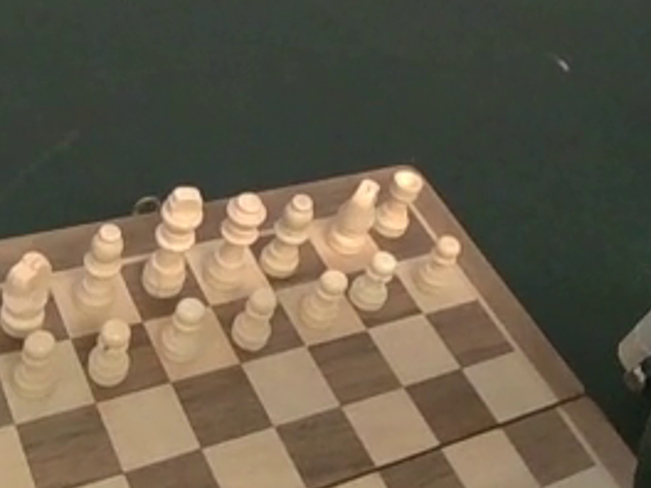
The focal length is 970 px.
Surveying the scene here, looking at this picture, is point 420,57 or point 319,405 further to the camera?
point 420,57

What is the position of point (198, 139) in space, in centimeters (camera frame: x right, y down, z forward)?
(-6.7, -5.6, 50.4)

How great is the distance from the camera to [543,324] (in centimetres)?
49.1

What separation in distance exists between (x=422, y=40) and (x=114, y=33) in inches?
8.11

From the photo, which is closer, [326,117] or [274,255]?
[274,255]

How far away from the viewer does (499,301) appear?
0.46 meters

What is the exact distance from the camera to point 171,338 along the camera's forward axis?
0.38 meters

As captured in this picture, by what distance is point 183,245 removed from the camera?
1.250 ft

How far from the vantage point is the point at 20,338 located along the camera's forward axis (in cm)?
36.5

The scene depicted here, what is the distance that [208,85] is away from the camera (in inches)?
21.14

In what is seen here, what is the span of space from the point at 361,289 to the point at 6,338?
0.15 m

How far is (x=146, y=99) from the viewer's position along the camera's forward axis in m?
0.51

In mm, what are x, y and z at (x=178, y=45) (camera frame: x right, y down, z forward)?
(-86, -116, 553)

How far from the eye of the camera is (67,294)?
1.266 feet

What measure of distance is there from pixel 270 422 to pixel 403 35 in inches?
13.13

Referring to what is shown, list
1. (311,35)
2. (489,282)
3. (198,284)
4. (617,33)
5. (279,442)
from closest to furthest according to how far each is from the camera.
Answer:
(279,442), (198,284), (489,282), (311,35), (617,33)

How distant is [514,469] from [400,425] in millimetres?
47

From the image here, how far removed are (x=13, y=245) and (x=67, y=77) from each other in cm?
14.9

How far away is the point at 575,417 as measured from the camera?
424 millimetres

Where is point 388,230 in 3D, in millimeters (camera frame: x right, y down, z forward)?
(29, -7, 460)

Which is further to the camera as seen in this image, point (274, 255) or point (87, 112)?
point (87, 112)

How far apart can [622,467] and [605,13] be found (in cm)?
41.8

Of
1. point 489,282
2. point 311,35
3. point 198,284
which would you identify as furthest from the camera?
point 311,35
